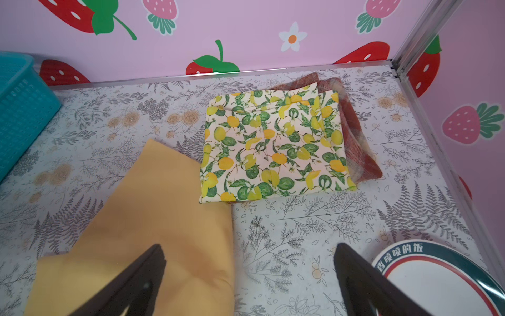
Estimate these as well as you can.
The horizontal and vertical correction to target the dark-rimmed plate near (437, 279) is two hundred fifty-four millimetres right and one hundred sixty millimetres down.
The left/right gap between the gripper fingers and the folded red plaid skirt near (360, 153) measures one hundred ninety-seven millimetres right.
To grasp the lemon-print skirt near (273, 147), the jaws have to slide right.
The axial distance from the jaws to the lemon-print skirt near (273, 147) is two hundred two millimetres.
